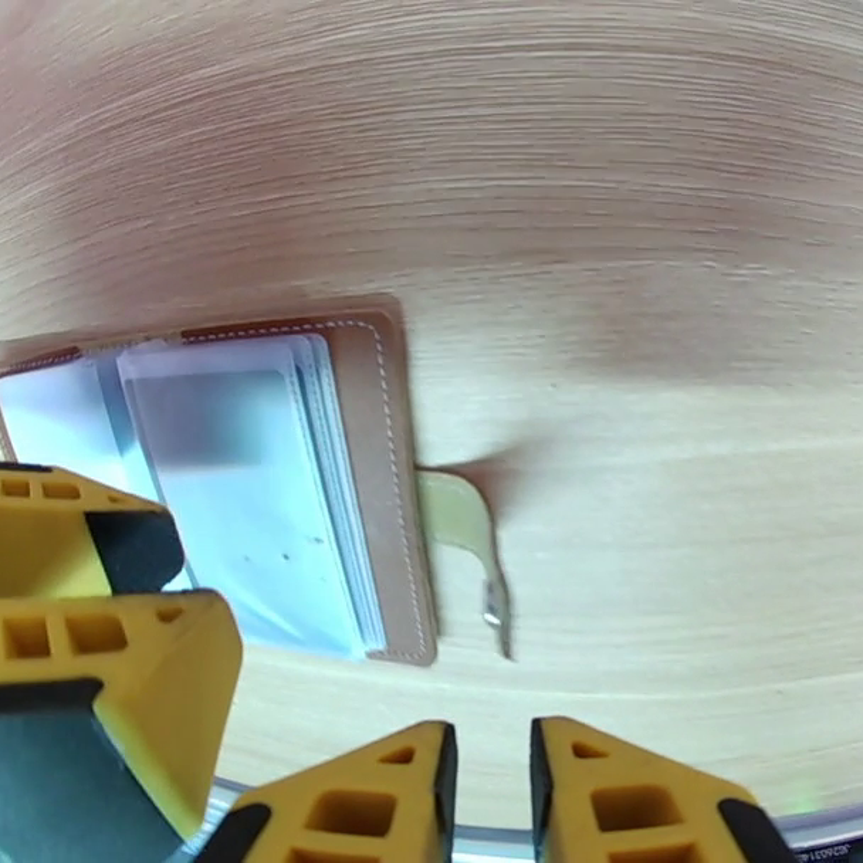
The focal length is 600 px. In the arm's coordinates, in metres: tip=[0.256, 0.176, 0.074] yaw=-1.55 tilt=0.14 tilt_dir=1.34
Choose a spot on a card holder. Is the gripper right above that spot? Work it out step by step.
Card holder: at (88, 393)
Spot straight below the gripper: (529, 524)
Error right in the image ≈ -0.125 m
Error up in the image ≈ 0.036 m
Image right, in the arm's axes = (cos(yaw), sin(yaw)) = (cos(-1.55), sin(-1.55)) = (0.021, -1.000)
Image up, in the arm's axes = (-sin(yaw), cos(yaw)) = (1.000, 0.021)
Move = error right · image right + error up · image up = -0.125 · (0.021, -1.000) + 0.036 · (1.000, 0.021) = (0.033, 0.126) m
Goal = tip + move = (0.256, 0.176) + (0.033, 0.126) = (0.289, 0.302) m
Distance to move = √(0.033² + 0.126²) = 0.130 m
Lined up (within 0.02 m)? 0.130 ≥ 0.02, so no
